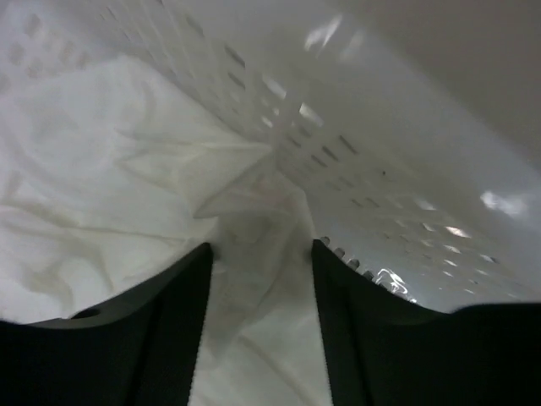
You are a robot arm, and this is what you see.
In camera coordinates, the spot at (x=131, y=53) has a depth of 5 inches.
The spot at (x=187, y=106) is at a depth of 5 inches.
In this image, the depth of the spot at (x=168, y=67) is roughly 5 inches.
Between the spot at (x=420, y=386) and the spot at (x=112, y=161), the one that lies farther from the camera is the spot at (x=112, y=161).
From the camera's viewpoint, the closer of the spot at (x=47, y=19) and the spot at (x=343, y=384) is the spot at (x=343, y=384).
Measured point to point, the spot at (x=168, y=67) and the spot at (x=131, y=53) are 1 inch apart.
